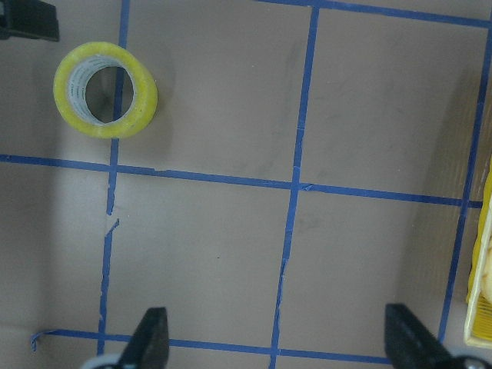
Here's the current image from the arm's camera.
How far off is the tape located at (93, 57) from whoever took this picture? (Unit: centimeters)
Close to 42.2 centimeters.
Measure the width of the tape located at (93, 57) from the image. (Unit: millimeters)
Around 118 millimeters across.
